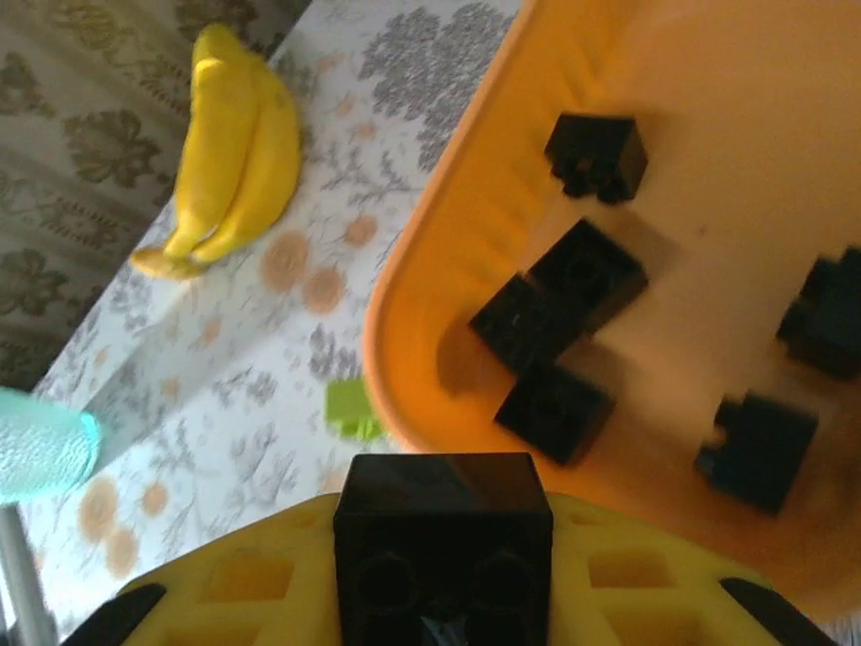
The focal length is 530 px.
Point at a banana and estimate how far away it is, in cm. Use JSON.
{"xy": [240, 167], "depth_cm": 29.7}
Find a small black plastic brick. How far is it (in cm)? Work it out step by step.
Pixel: (755, 464)
Endpoints: (733, 495), (775, 401)
Size in pixels = √((775 − 733)² + (495 − 401)²) = 103 px
Actual size ≈ 3.0 cm
Distance = focal length × actual size ÷ size in pixels = 530 × 3.0 ÷ 103 = 15.4 cm
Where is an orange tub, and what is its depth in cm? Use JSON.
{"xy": [740, 88], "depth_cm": 21.2}
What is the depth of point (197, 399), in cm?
32.0
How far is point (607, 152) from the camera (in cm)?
19.8
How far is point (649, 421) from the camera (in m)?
0.195
